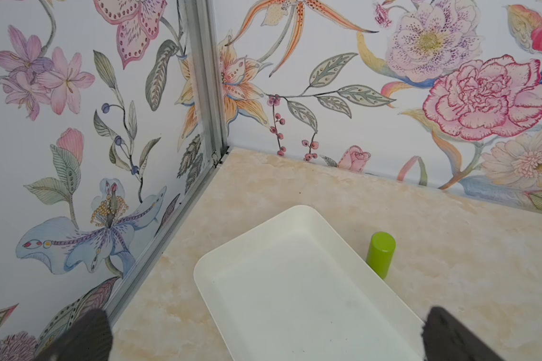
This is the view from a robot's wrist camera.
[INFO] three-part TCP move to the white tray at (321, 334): Right by 62 millimetres, down by 263 millimetres, forward by 177 millimetres
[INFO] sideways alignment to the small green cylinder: Right by 140 millimetres
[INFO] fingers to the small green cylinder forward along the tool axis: 234 millimetres
